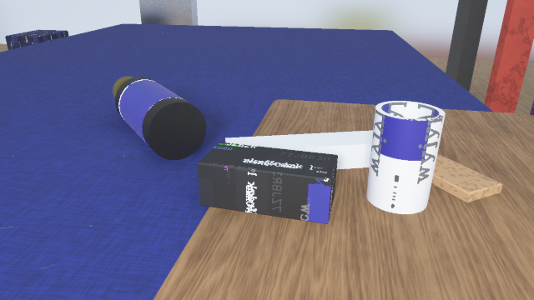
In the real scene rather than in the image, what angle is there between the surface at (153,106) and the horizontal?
34 deg

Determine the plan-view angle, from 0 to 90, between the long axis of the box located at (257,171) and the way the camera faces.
76 deg

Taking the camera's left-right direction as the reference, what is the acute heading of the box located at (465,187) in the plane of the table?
64 deg

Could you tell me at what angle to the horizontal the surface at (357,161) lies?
90 deg

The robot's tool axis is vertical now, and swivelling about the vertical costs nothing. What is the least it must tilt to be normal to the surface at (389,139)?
89 deg

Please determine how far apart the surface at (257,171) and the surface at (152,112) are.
11.1 cm

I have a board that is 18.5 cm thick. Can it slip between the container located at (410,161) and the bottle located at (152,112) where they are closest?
no

